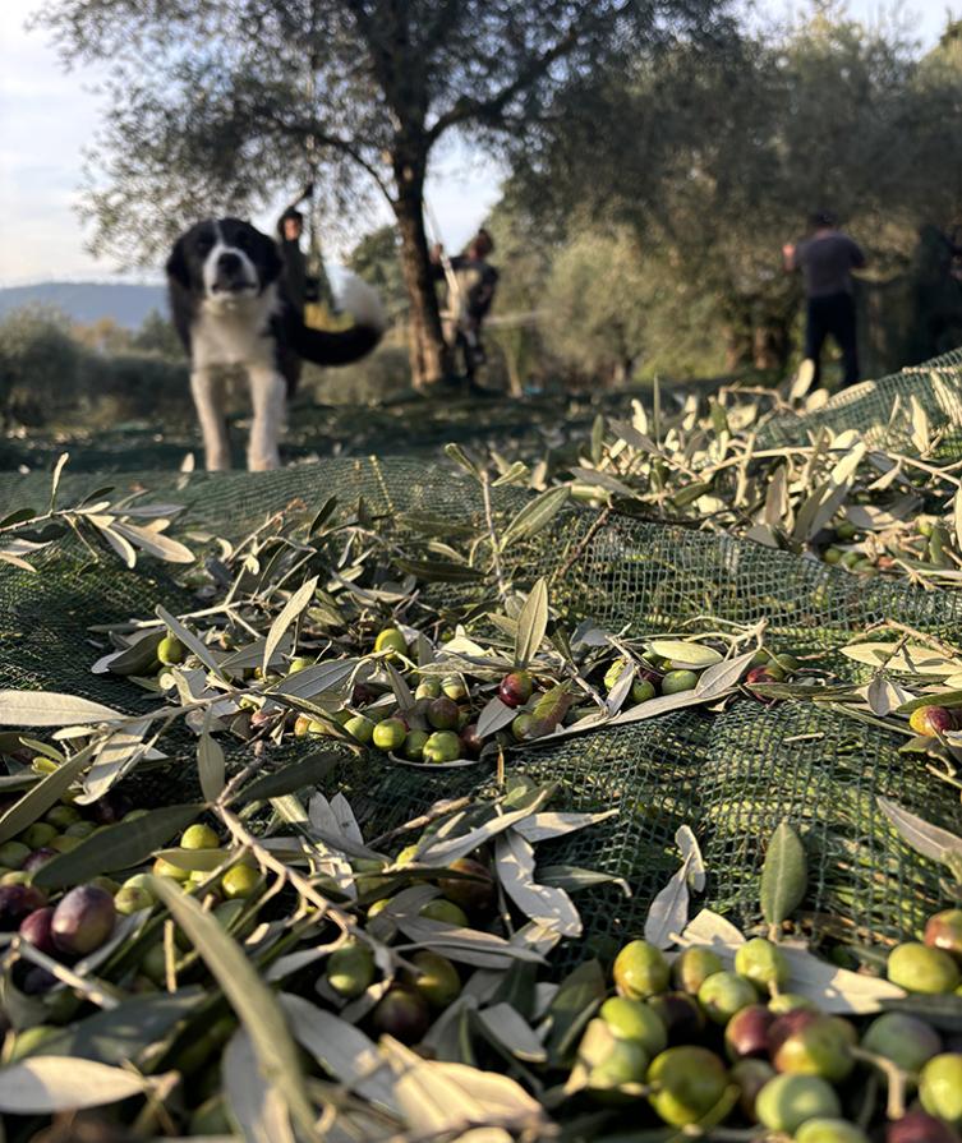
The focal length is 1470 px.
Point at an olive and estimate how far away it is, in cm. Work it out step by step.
Position in the image: (795, 1102)
Opposite edges: (755, 1107), (837, 1096)
Apparent size = sqrt((837 - 755)^2 + (1107 - 1096)^2) = 83 px
Real size ≈ 1.8 cm
Distance = focal length * real size / apparent size = 1470 * 1.8 / 83 = 31.9 cm
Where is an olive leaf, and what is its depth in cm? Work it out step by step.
Position in the image: (245, 1000)
Opposite edges: (161, 878), (314, 1138)
Apparent size = sqrt((314 - 161)^2 + (1138 - 878)^2) = 302 px
Real size ≈ 6.4 cm
Distance = focal length * real size / apparent size = 1470 * 6.4 / 302 = 31.2 cm
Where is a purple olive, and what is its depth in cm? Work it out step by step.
Position in the image: (83, 920)
Opposite edges: (64, 953), (102, 889)
Apparent size = sqrt((102 - 64)^2 + (953 - 889)^2) = 74 px
Real size ≈ 1.7 cm
Distance = focal length * real size / apparent size = 1470 * 1.7 / 74 = 33.8 cm
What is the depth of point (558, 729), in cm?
40.2
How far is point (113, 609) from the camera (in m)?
0.486
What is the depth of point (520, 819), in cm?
36.6
